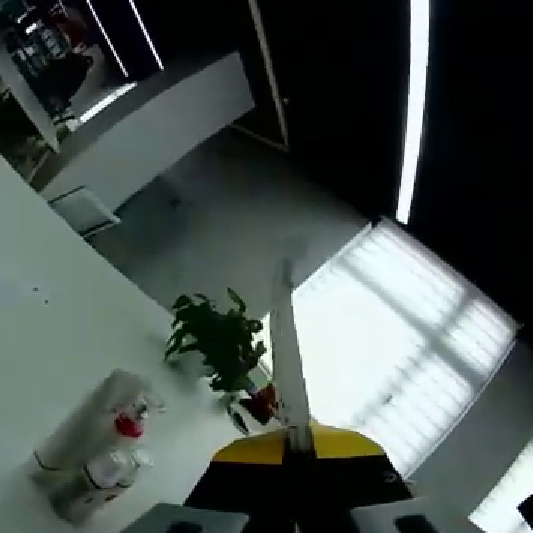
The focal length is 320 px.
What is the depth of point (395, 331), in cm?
252.3
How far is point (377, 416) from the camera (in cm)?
223.5
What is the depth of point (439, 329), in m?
2.46
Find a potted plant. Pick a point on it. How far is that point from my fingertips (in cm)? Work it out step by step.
Where the fingertips would meet: pixel (283, 403), depth: about 12.4 cm
Potted plant: pixel (210, 335), depth: about 99.8 cm
Ahead = object depth - fingertip depth = 99.8 - 12.4 = 87.4 cm
Right of the fingertips: about -25.2 cm
Down from the fingertips: about 12.7 cm
Straight-line distance = sqrt(ahead^2 + right^2 + down^2) = sqrt(87.4^2 + (-25.2)^2 + 12.7^2) = 91.8 cm
